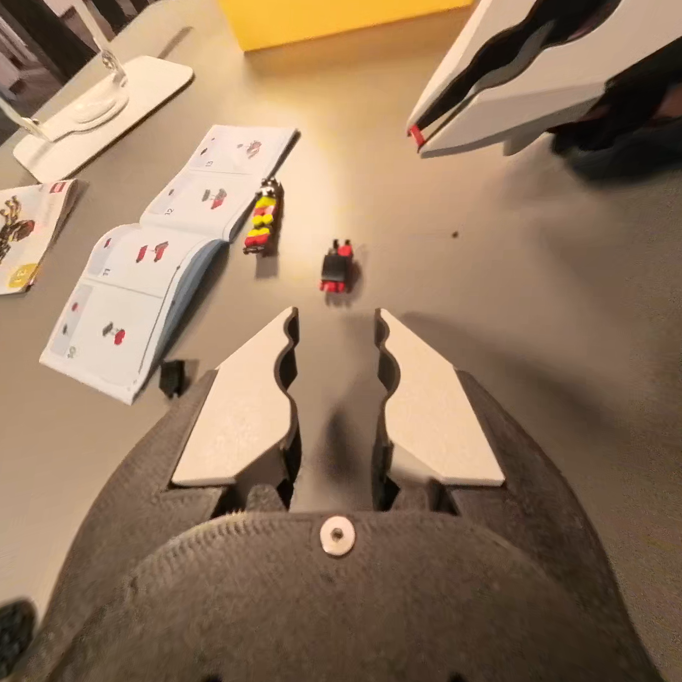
Work out how far the surface at <62, 145> is from the camera's viewpoint. Reply in plain English.
About 349 millimetres.
Work out how far the surface at <621, 287> is from the camera's viewpoint. Reply in plain English.
About 150 millimetres.
Work out how far the surface at <624, 96> is from the camera's viewpoint. Reply in plain English.
About 109 millimetres.
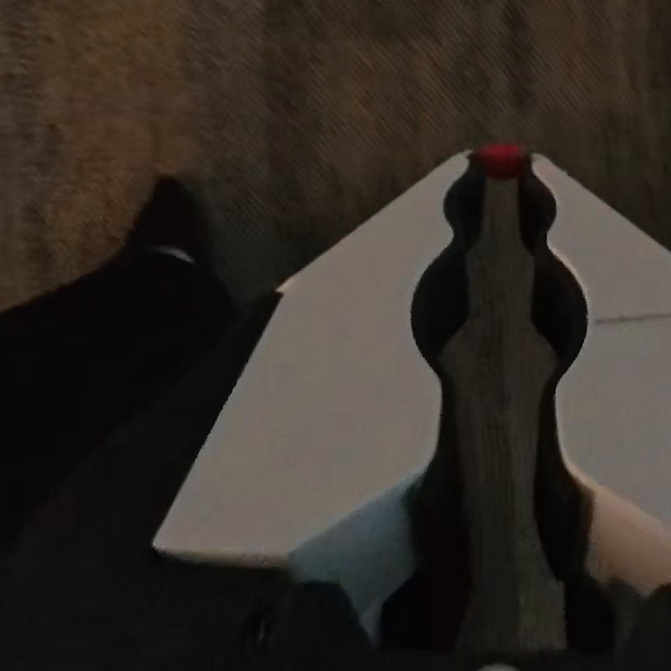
Work out how far the surface at <486, 457> is from the camera's viewpoint. Reply in plain English.
About 820 millimetres.
Work out how far the surface at <494, 166> is from the camera's viewpoint. Reply in plain English.
About 143 millimetres.
Work out how far the surface at <184, 174> is from the camera's viewpoint. Reply in plain English.
About 812 millimetres.
